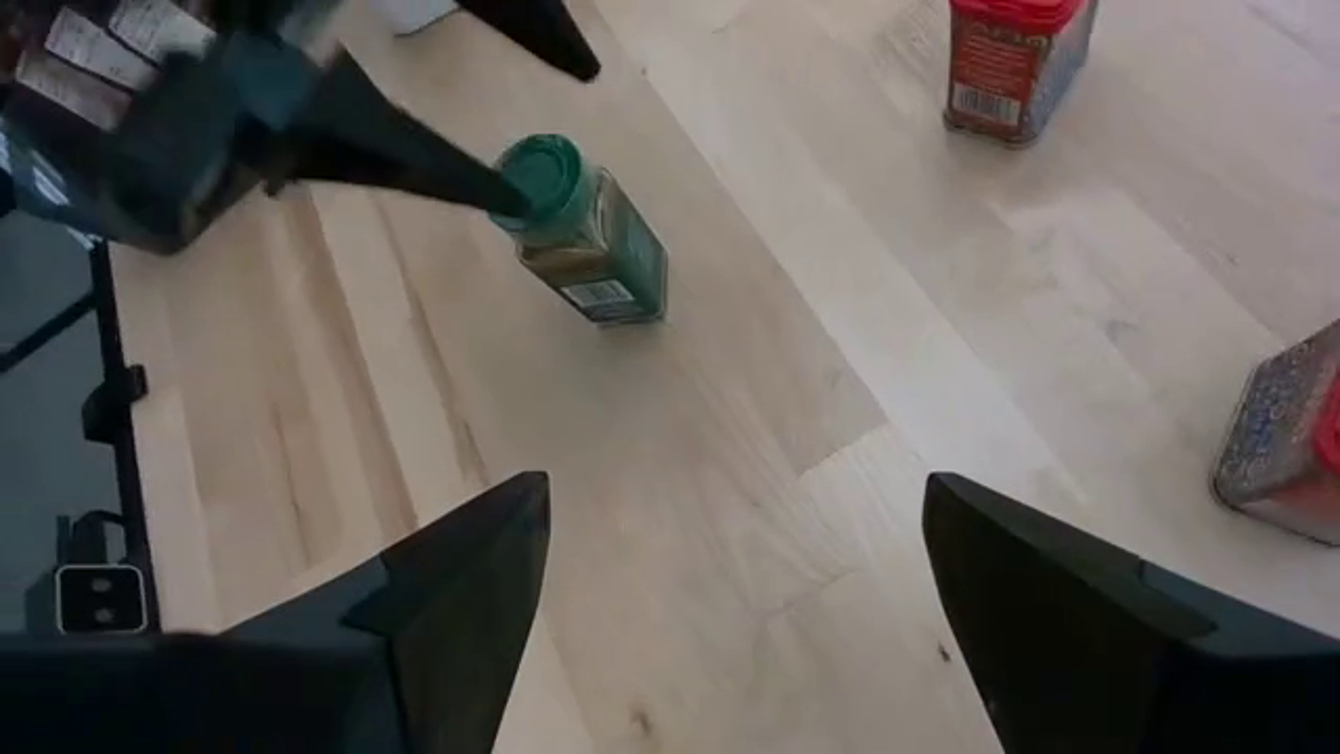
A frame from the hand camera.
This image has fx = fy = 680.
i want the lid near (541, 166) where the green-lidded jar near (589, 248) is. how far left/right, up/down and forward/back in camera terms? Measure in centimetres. 1.8 to the right, 3.1 down, 0.9 forward
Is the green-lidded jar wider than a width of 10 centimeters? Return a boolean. false
